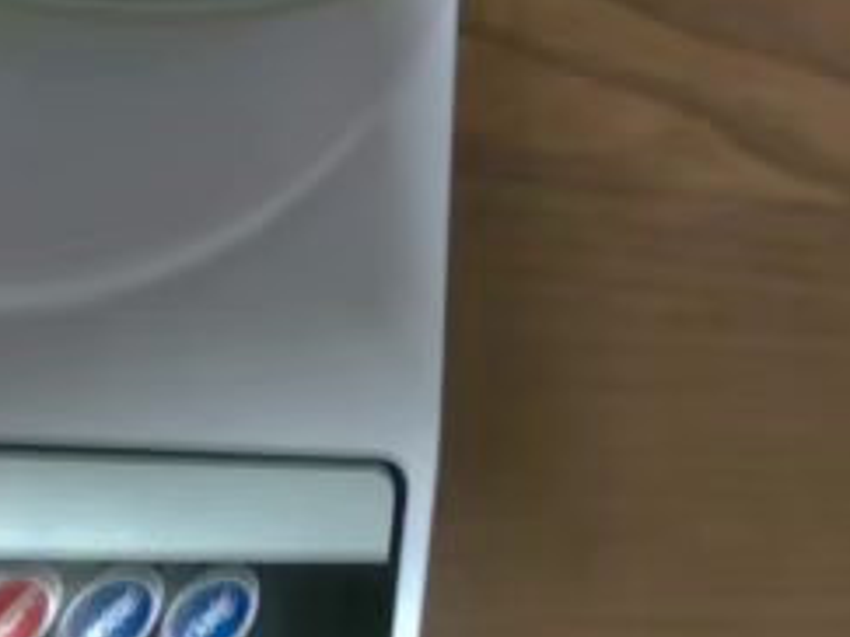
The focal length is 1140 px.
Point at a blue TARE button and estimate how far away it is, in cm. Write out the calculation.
Position in the image: (211, 610)
Edges: (166, 619), (253, 619)
Apparent size = 253 - 166 = 87 px
Real size ≈ 1.3 cm
Depth = focal length · real size / apparent size = 1140 · 1.3 / 87 = 17.0 cm
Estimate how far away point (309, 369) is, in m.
0.163
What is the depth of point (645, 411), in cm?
20.9
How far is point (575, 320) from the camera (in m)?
0.203
